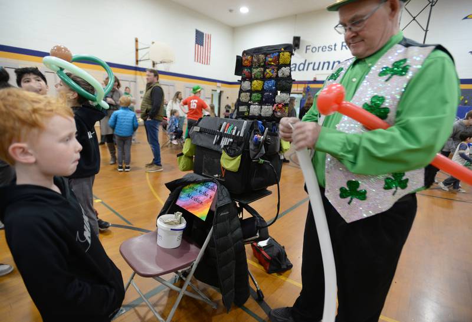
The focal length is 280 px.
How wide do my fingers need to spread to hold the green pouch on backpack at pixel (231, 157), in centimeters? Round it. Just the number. 10
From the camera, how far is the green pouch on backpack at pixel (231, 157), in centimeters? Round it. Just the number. 148
